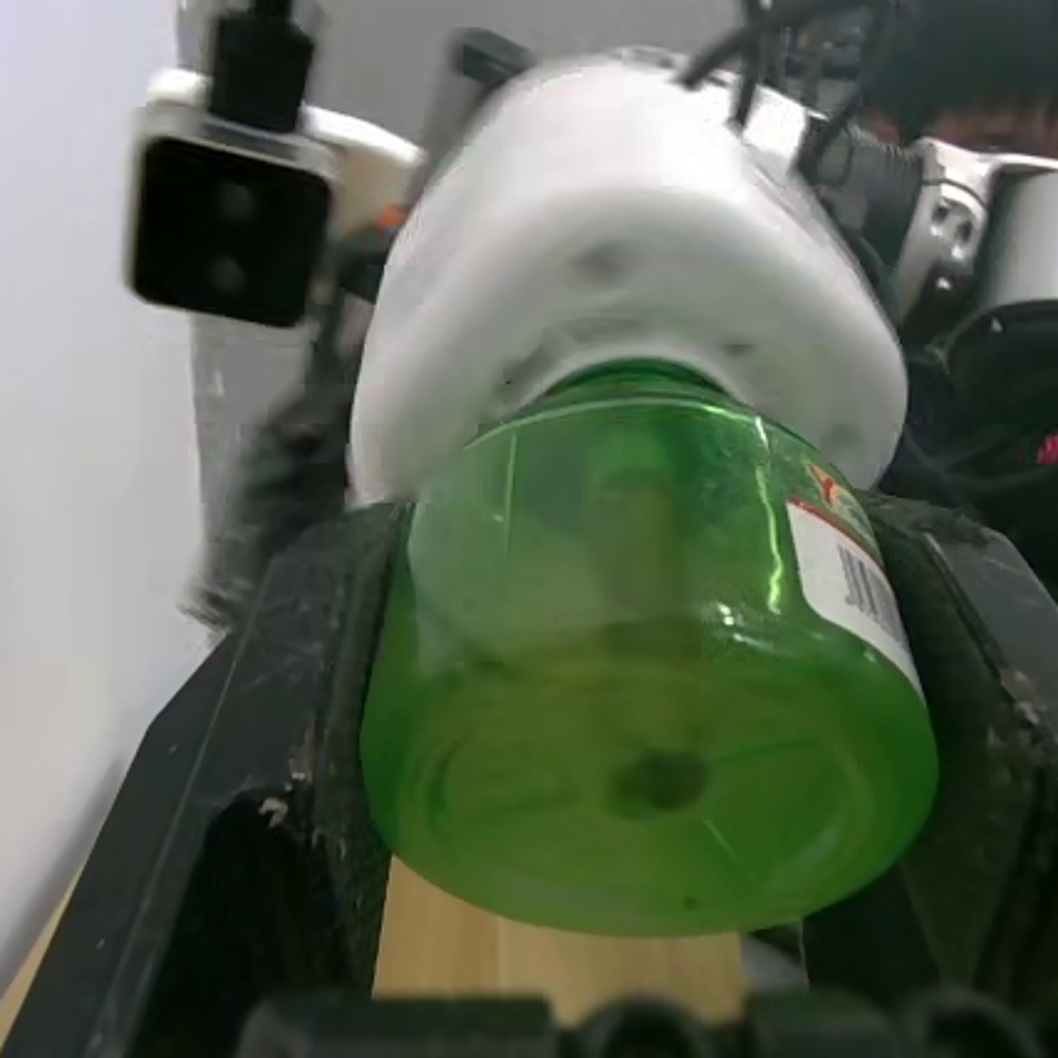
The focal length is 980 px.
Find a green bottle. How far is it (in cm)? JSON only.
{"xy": [645, 724], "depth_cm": 6.7}
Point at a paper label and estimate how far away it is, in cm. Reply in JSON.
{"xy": [848, 588], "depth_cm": 7.0}
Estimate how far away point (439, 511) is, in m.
0.079
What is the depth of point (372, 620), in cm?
7.4
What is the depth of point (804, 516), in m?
0.074
